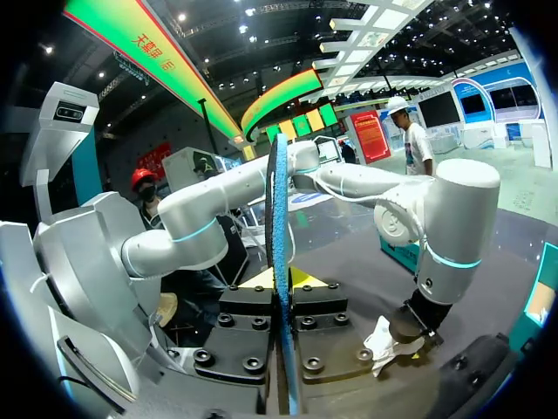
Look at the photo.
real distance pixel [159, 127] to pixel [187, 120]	1285 mm
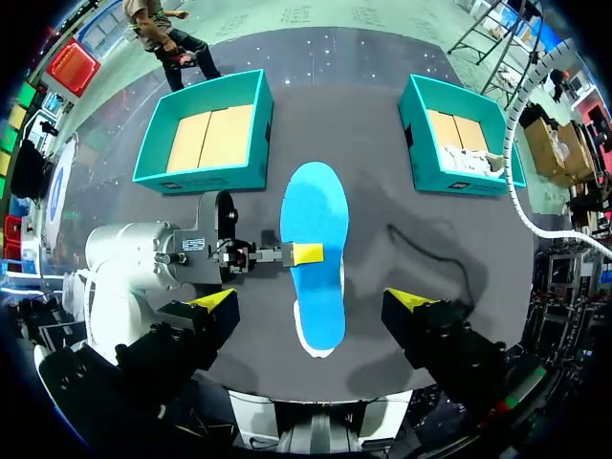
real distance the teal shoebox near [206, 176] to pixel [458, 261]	693 mm
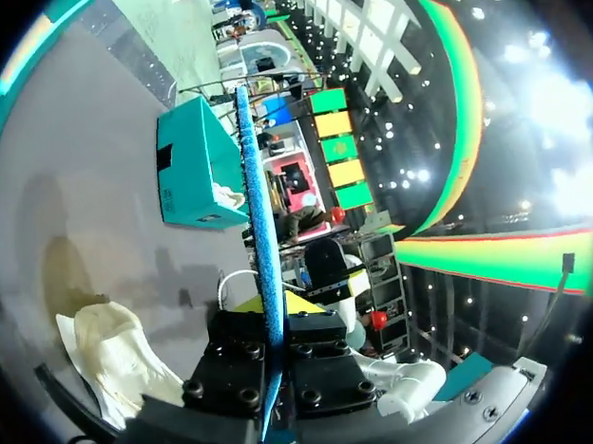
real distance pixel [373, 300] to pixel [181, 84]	4122 mm
